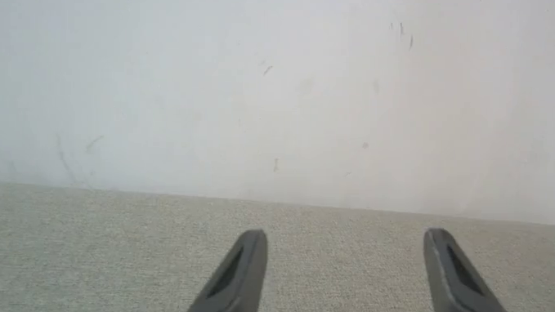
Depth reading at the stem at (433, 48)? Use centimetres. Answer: Not in the image.
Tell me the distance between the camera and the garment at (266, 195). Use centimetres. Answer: Not found.
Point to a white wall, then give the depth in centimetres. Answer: (329, 46), 56.2 cm
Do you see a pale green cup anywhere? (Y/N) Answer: N.
